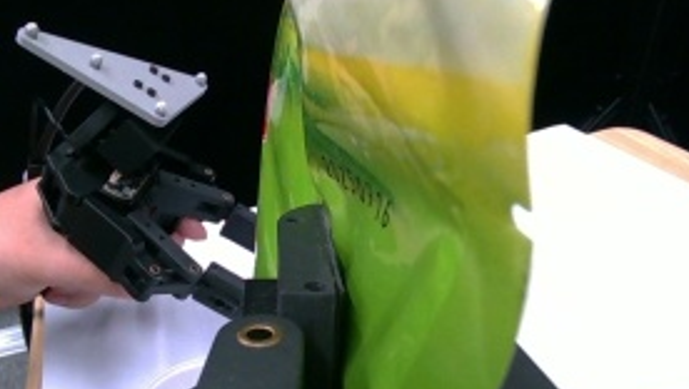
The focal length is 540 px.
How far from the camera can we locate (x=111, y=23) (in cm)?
86.0

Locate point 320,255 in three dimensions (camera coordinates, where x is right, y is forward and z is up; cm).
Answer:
(-0.4, 8.9, -1.0)

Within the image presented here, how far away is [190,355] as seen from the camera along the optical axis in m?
0.334

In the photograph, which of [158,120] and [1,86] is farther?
[1,86]

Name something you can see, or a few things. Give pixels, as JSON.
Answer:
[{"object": "green bag", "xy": [408, 243]}]

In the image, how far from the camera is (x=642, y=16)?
1.300 m

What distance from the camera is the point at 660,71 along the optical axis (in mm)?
1341

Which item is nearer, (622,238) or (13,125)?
(622,238)

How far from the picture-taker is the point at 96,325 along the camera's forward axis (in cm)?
35.8

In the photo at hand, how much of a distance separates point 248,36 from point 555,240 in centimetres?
68.2

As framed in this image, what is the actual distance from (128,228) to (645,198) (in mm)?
396

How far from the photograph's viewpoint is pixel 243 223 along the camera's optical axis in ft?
1.066

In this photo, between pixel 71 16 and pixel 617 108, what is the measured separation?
1.252 meters

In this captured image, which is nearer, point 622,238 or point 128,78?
point 128,78

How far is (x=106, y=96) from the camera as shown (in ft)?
0.766

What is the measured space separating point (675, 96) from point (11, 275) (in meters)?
1.458

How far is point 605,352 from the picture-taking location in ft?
1.046

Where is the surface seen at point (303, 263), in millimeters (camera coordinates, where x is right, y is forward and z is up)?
(-7, 87, -11)
